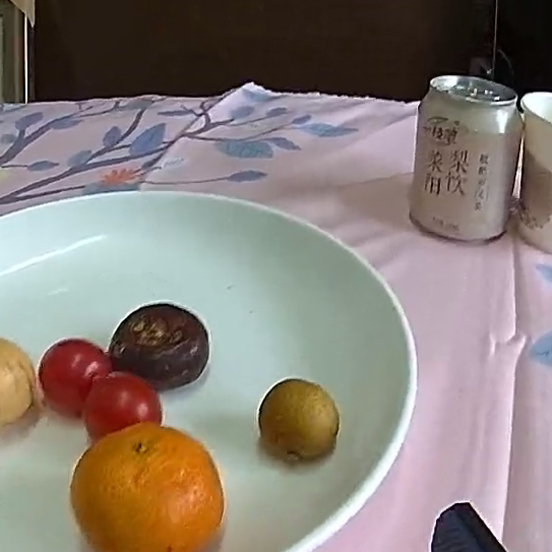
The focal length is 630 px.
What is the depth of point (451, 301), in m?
0.306
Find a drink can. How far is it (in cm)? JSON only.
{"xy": [464, 154], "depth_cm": 31.9}
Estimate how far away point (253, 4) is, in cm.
99.9
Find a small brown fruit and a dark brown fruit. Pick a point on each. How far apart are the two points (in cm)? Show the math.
Small brown fruit: pixel (297, 417), depth: about 21.9 cm
Dark brown fruit: pixel (158, 347), depth: about 25.0 cm
Gap across the image: about 5.7 cm
Depth gap = 25.0 - 21.9 = 3.1 cm
Straight-line distance = sqrt(gap across the image^2 + depth gap^2) = sqrt(5.7^2 + 3.1^2) = 6.5 cm
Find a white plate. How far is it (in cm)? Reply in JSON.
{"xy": [7, 277], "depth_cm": 32.7}
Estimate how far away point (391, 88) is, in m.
1.014
